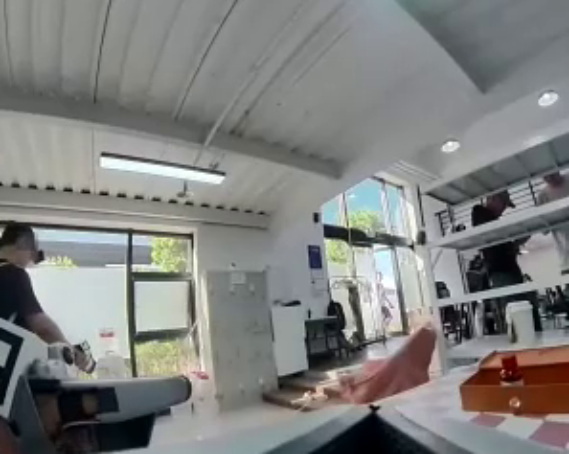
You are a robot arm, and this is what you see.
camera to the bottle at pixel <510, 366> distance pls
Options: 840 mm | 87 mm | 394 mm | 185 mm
394 mm

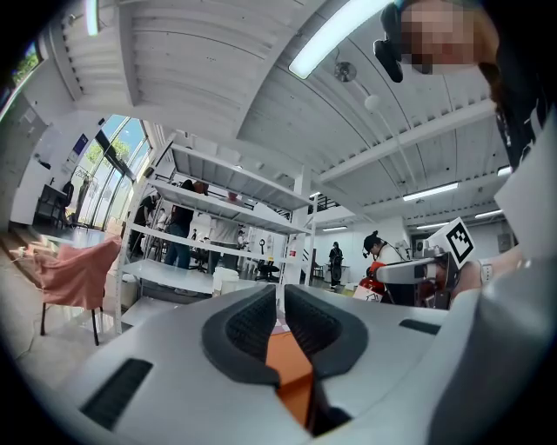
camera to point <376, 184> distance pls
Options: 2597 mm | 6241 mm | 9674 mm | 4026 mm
2597 mm

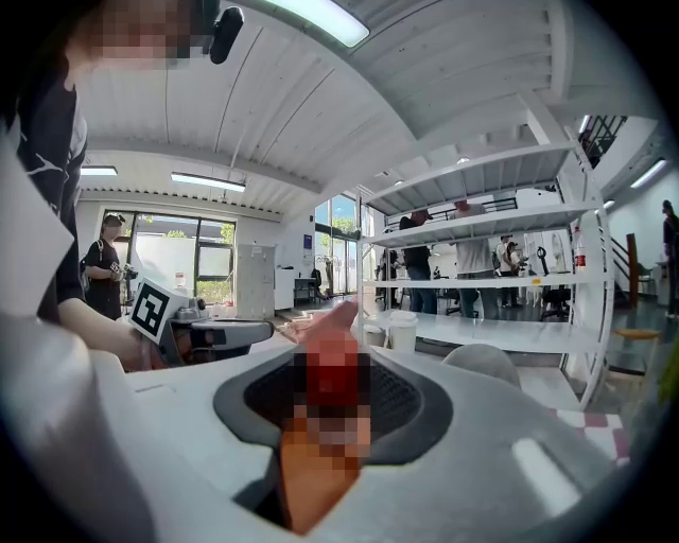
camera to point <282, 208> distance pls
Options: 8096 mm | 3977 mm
3977 mm

